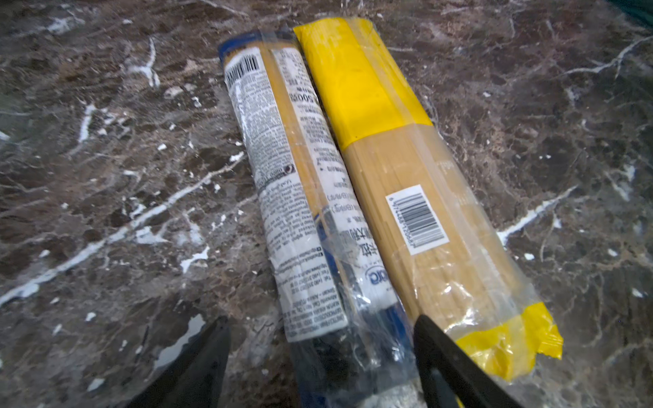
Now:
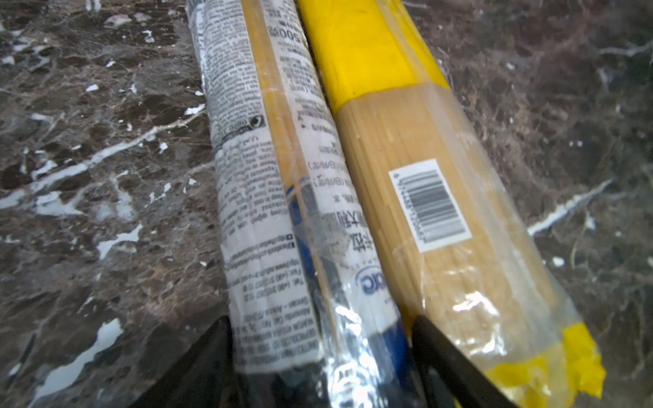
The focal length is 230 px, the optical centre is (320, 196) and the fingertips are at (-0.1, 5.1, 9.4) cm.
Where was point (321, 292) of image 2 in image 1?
[343, 284]
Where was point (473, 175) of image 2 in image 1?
[450, 194]
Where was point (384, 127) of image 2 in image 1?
[380, 162]
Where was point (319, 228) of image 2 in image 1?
[339, 242]
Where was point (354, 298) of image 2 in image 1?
[365, 287]
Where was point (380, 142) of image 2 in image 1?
[378, 174]
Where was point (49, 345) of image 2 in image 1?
[158, 333]
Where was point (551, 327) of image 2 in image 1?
[512, 304]
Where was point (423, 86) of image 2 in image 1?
[409, 127]
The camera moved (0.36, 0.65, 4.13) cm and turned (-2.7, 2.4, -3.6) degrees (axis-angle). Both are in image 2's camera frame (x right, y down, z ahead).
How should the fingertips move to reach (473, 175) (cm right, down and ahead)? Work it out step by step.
Same point in image 1: (450, 194)
Lens distortion: small
Corrected for the turn = (450, 194) rotated by (2.7, -2.4, 3.6) degrees = (438, 191)
Shift in x = 438 − 473 = -35 px
Pixels from centre = 438 − 320 = 118 px
Depth = (focal length × move right − pixels from centre × move ahead) / shift = (230 × 0.36 − 118 × 4.13) / (-35) = (82.8 − 487.34) / (-35) = -404.54 / (-35) = 11.6 cm
Right of the camera = (x − centre x) × depth / focal length = (473 − 320) × 11.6 / 230 = 7.7 cm
Down from the camera = (y − centre y) × depth / focal length = (175 − 196) × 11.6 / 230 = -1.1 cm
Offset = (right, down, depth) − fingertips = (7.7, -1.1, 11.6) − (-0.1, 5.1, 9.4) = (7.8, -6.2, 2.2) cm
Would the fingertips close on that exact spot? no
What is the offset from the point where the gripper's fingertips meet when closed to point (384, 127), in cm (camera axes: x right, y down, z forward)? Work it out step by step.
Same point in image 1: (380, 162)
Lens distortion: small
Corrected for the turn = (380, 162) rotated by (2.7, -2.4, 3.6) degrees = (373, 155)
Shift in y = 155 − 127 = 28 px
Pixels from centre = 155 − 196 = -41 px
Depth = (focal length × move down − pixels from centre × move ahead) / shift = (230 × 0.65 − (-41) × 4.13) / 28 = (149.5 − (-169.33)) / 28 = 318.83 / 28 = 11.4 cm
Right of the camera ≈ 3.2 cm
Down from the camera ≈ -3.2 cm
Offset = (right, down, depth) − fingertips = (3.2, -3.2, 11.4) − (-0.1, 5.1, 9.4) = (3.3, -8.3, 2.0) cm
Would the fingertips close on that exact spot? no
